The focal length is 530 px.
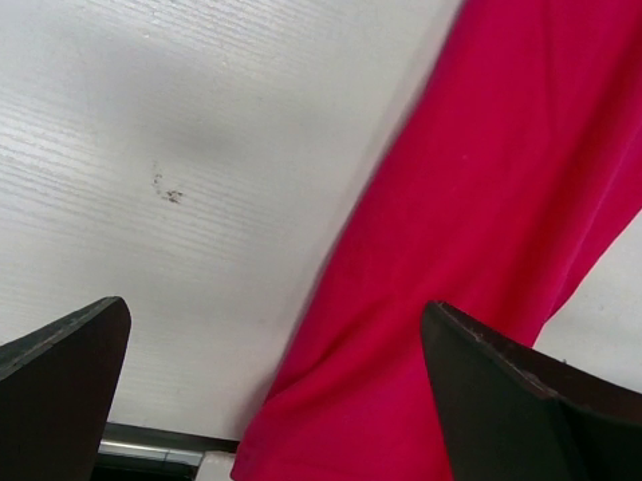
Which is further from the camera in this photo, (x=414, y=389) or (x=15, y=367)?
(x=414, y=389)

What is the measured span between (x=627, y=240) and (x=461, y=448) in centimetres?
28.0

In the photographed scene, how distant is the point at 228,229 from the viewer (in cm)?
26.4

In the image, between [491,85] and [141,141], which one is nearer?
[141,141]

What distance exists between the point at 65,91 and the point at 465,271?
228 millimetres

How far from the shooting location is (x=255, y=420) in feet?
0.968

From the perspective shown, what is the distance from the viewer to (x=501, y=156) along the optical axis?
288mm

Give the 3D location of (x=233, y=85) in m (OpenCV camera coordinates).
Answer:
(-0.040, -0.071, 0.240)

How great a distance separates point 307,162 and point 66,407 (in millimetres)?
179

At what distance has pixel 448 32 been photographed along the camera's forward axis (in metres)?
0.260

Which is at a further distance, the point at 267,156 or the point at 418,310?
the point at 418,310

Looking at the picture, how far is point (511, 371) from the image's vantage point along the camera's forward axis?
0.093 meters

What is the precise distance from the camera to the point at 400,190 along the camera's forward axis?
0.278 metres

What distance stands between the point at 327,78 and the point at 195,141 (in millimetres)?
70

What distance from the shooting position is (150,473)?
30.7cm

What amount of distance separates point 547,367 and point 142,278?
21.1 centimetres

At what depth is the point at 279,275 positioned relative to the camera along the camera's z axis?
28.1 centimetres

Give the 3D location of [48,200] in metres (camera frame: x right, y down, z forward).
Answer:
(-0.126, -0.019, 0.235)

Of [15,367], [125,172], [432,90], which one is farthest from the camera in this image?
[432,90]

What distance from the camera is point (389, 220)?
0.928 feet

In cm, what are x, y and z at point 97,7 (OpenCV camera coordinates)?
(-9.3, -9.7, 21.4)

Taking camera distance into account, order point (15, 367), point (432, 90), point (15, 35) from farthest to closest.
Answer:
point (432, 90) > point (15, 35) > point (15, 367)

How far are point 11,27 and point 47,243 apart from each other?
3.73 inches
